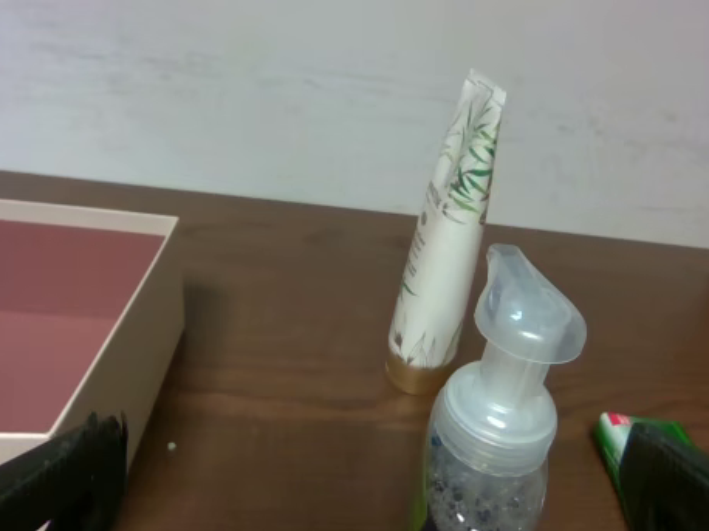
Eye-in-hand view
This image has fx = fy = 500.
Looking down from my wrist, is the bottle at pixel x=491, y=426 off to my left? No.
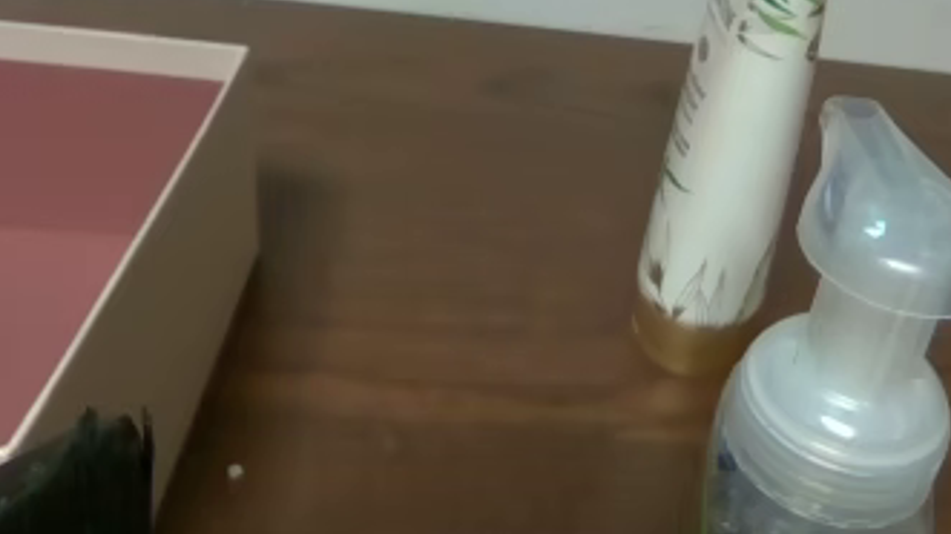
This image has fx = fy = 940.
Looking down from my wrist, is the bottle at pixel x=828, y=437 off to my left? No.
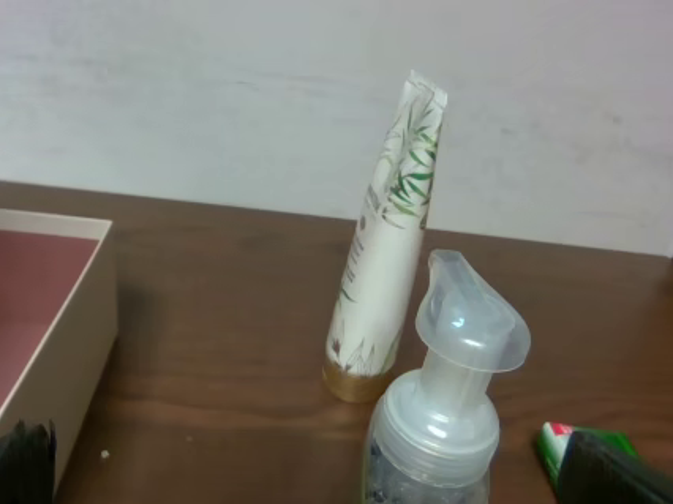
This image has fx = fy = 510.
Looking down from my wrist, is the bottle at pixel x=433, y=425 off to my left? No.
